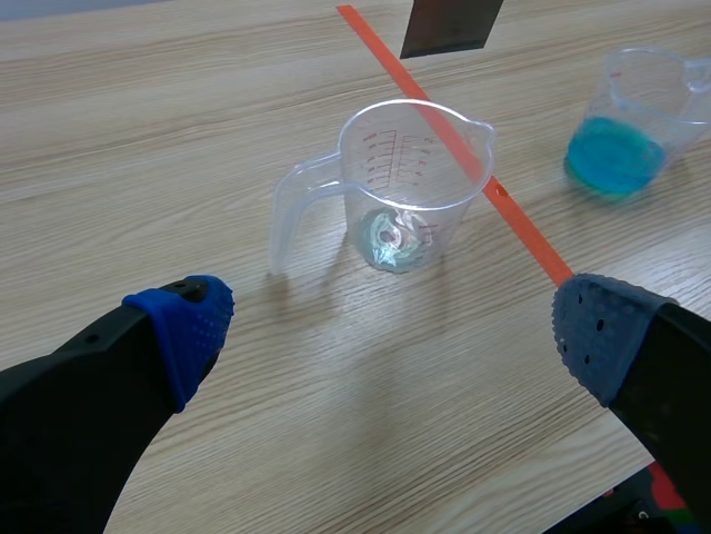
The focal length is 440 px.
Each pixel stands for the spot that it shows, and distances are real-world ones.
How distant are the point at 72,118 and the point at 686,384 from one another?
1.487 feet

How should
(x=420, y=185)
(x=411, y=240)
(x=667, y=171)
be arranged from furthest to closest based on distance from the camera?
(x=667, y=171), (x=420, y=185), (x=411, y=240)

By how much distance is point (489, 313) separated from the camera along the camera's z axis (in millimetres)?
306

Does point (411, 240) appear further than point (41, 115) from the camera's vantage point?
No

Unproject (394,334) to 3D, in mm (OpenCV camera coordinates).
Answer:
(23, 39, 291)

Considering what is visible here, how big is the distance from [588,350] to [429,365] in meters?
0.18

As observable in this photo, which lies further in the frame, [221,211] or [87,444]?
[221,211]

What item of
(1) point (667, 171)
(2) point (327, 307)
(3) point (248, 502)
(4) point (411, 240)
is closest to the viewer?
(3) point (248, 502)

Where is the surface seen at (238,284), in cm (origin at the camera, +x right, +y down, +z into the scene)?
(-8.4, 0.6, 30.1)

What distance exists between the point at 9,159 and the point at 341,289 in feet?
0.94

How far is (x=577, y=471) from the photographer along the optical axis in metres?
0.26

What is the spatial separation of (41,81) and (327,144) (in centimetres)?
27.0

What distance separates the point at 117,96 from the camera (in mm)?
394

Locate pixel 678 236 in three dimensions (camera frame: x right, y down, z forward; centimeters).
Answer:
(26.5, -3.3, 35.9)

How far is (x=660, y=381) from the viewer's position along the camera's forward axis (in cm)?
8.3

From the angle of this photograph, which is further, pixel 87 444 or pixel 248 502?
pixel 248 502

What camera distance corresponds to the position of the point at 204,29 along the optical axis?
46.2cm

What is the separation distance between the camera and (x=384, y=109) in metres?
0.28

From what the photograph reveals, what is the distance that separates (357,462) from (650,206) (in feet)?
1.08

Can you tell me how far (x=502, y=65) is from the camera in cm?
47.2

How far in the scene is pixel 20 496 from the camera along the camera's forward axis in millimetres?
60

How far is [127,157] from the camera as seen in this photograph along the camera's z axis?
35.5 cm

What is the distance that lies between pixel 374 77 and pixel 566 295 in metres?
0.39
